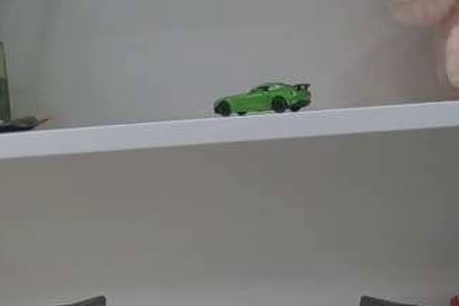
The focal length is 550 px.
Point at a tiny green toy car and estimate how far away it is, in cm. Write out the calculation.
Position in the image: (276, 97)
Edges: (216, 102), (310, 95)
Span in pixels = √((310 − 216)² + (102 − 95)²) = 94 px
True span ≈ 7.8 cm
Depth = focal length × true span ÷ span in pixels = 550 × 7.8 ÷ 94 = 45.6 cm
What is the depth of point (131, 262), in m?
0.653
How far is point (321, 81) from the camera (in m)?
0.622
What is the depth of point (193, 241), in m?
0.649
